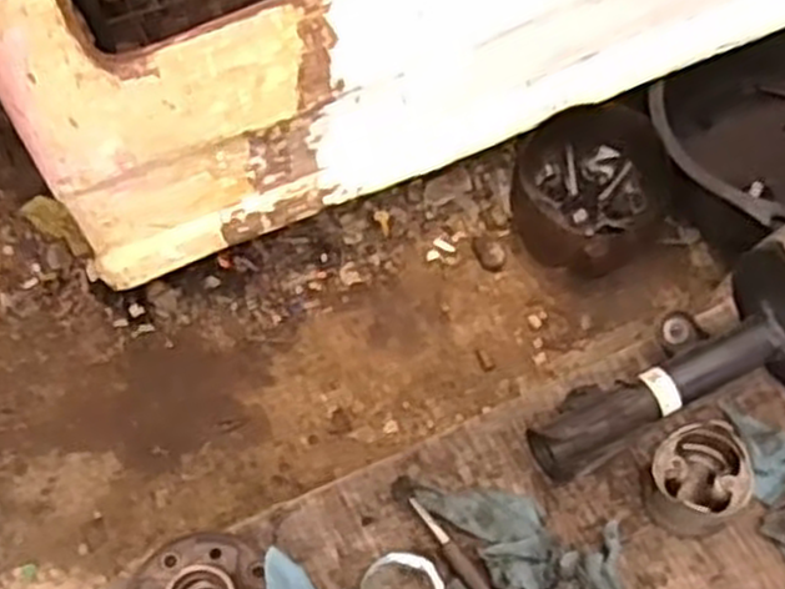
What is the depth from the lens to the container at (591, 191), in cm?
160.0
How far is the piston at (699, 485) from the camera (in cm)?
91.3
